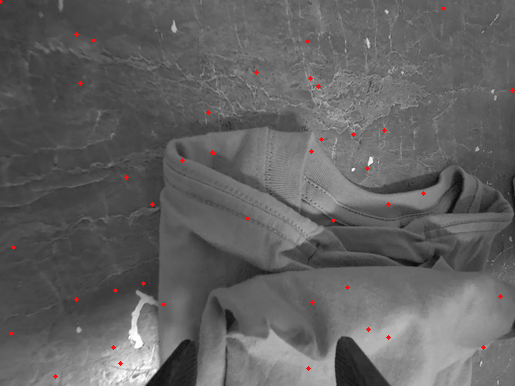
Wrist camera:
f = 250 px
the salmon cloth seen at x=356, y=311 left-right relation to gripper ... right
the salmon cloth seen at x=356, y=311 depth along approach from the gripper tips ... 1.9 cm
